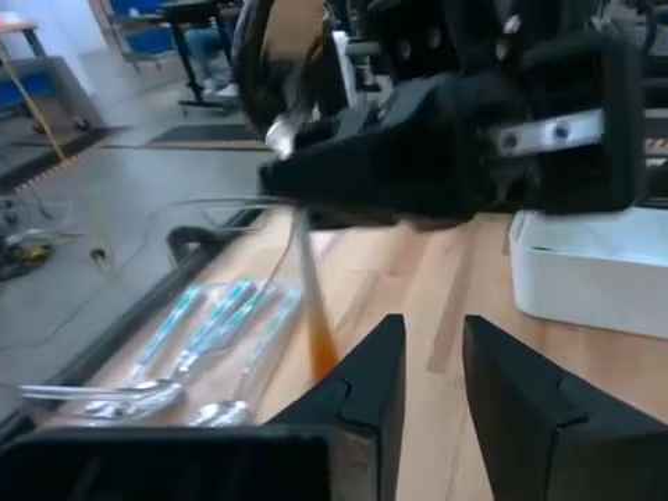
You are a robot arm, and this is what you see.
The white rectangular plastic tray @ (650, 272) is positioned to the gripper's right.
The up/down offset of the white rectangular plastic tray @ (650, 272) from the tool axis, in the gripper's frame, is 7.8 centimeters down.
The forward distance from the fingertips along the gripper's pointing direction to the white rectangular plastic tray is 23.2 centimeters.
